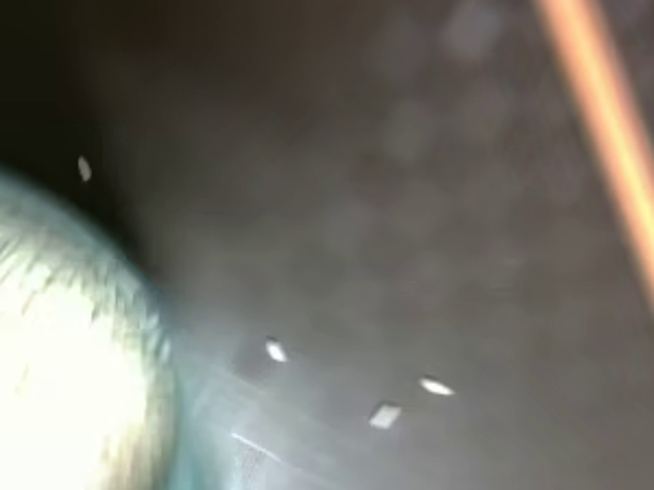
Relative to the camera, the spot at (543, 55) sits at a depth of 17.0 cm.
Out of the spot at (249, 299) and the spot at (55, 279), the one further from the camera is the spot at (249, 299).
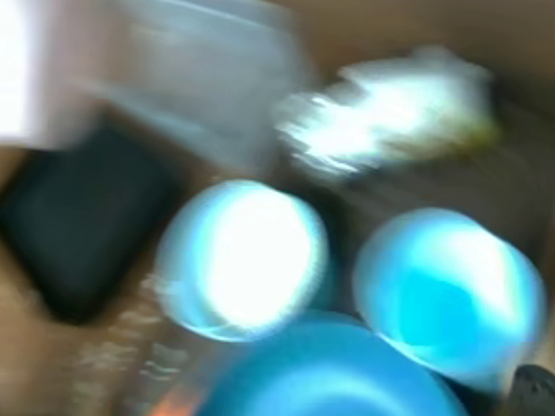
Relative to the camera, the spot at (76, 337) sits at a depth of 57.2 cm.
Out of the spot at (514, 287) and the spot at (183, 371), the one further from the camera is the spot at (183, 371).
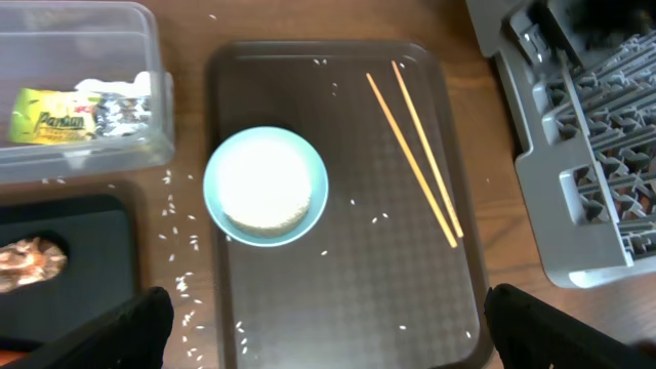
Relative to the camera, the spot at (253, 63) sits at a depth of 40.2 cm.
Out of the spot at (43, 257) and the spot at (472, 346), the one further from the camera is the spot at (472, 346).
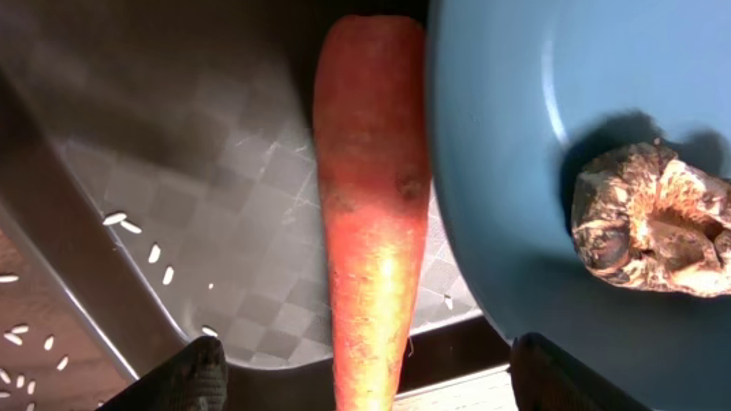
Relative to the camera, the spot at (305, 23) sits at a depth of 11.1 cm.
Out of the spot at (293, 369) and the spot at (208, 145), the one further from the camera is the spot at (293, 369).
